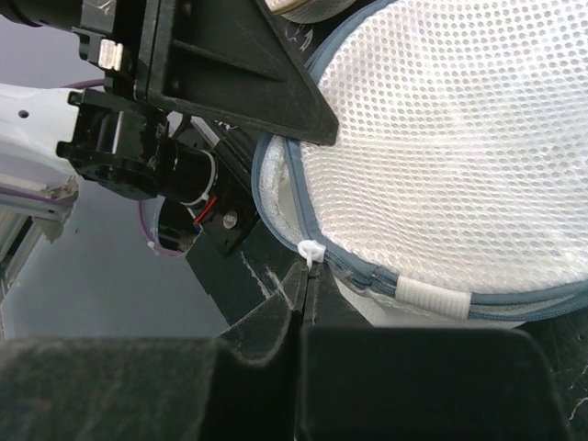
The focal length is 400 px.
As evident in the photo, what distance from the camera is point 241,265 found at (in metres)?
0.408

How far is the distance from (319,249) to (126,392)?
111 mm

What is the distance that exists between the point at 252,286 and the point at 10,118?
0.242 metres

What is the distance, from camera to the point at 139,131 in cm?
36.0

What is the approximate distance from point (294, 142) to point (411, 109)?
57 millimetres

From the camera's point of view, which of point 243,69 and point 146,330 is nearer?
point 243,69

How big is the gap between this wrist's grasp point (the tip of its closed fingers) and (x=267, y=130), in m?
0.068

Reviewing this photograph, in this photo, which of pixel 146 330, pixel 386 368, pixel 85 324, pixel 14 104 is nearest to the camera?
pixel 386 368

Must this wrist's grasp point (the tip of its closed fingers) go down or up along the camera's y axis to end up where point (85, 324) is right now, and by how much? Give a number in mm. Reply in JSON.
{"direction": "down", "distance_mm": 125}

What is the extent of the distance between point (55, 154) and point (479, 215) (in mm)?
336

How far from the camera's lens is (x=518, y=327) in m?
0.240

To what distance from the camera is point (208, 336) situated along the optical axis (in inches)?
16.30

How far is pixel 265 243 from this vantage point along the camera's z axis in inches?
15.60

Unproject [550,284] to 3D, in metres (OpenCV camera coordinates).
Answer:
(0.089, 0.022, 0.129)

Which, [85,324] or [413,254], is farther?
[85,324]

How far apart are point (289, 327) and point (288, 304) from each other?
0.016 metres

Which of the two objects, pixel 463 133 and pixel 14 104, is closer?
pixel 463 133

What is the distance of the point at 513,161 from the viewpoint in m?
0.153

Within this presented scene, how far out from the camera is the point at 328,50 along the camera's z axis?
0.615ft

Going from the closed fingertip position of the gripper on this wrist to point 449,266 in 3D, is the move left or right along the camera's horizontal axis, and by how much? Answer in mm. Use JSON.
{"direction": "right", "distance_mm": 51}

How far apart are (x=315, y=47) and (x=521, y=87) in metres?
0.288

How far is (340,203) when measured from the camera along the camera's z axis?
0.168 m

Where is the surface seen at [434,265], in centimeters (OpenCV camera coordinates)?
(5.2, 1.6, 14.2)

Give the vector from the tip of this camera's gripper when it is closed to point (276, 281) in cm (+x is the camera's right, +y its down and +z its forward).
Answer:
(-2.2, 3.8, 22.5)

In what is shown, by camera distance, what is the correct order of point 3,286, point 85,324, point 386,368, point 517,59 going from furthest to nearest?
point 3,286 → point 85,324 → point 517,59 → point 386,368

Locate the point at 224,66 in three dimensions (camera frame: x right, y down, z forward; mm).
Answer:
(-29, -64, 170)

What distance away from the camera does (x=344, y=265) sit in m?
0.150
